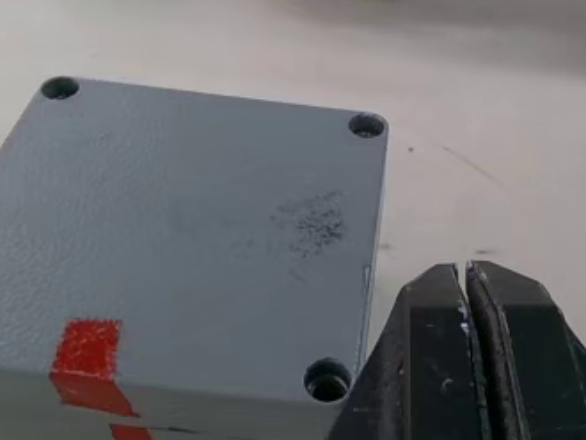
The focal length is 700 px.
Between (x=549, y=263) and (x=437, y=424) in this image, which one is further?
(x=549, y=263)

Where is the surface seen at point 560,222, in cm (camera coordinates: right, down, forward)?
(8.1, 0.1, 20.3)

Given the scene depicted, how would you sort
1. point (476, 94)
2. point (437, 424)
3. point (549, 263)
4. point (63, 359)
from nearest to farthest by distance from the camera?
1. point (437, 424)
2. point (63, 359)
3. point (549, 263)
4. point (476, 94)

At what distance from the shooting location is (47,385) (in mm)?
116

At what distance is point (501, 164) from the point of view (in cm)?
22.0

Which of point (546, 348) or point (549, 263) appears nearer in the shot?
point (546, 348)

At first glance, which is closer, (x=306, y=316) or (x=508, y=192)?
(x=306, y=316)

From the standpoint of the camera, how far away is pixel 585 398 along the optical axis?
0.063 m

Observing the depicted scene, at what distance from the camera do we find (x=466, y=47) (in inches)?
10.21

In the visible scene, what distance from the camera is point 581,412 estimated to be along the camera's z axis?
62 millimetres

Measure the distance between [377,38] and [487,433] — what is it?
0.716 feet

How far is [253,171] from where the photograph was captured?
0.143 metres

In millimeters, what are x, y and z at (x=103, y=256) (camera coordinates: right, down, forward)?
(-33, 6, 129)

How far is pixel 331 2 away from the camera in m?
0.275

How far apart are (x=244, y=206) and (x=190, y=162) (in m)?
0.016

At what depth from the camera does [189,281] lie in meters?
0.125

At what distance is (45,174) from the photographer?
142 millimetres

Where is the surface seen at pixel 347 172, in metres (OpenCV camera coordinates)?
(0.011, -0.010, 0.143)

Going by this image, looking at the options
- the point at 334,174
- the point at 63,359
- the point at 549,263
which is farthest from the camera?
the point at 549,263

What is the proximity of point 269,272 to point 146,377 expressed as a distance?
0.027 meters

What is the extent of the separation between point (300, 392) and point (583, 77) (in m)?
0.193

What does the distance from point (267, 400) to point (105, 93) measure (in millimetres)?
81

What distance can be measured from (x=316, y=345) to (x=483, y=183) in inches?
4.59
